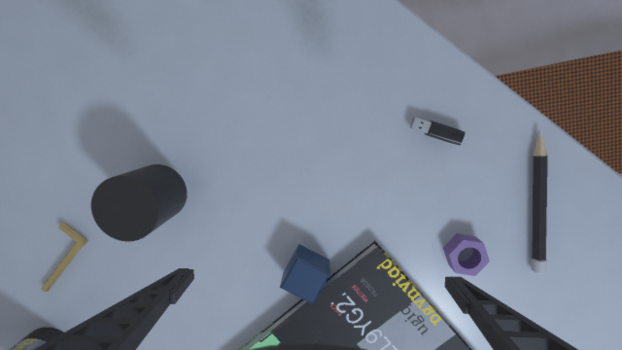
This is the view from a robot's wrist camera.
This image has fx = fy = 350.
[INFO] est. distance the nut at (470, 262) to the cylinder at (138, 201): 0.234 m
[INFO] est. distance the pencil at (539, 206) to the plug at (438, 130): 0.092 m
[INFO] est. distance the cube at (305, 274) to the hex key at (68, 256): 0.184 m
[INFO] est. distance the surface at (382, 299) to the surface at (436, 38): 0.190 m
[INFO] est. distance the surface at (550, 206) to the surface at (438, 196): 0.082 m
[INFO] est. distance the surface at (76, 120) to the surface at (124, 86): 0.045 m
